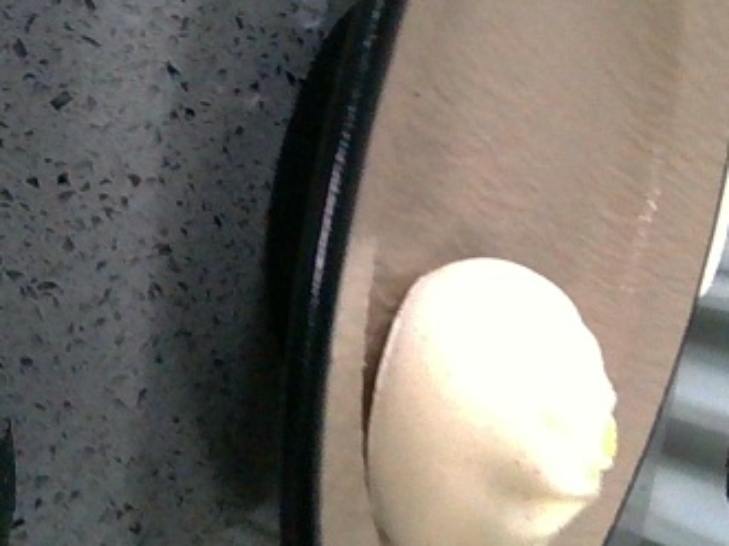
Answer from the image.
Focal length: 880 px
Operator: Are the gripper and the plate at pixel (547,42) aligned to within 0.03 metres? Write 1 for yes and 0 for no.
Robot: 0
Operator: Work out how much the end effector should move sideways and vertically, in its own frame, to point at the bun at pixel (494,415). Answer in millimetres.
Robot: Right by 26 millimetres, down by 24 millimetres
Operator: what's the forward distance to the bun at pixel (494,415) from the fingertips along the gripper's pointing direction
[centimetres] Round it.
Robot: About 3 centimetres
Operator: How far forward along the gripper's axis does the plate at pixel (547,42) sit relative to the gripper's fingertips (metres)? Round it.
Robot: About 0.13 metres
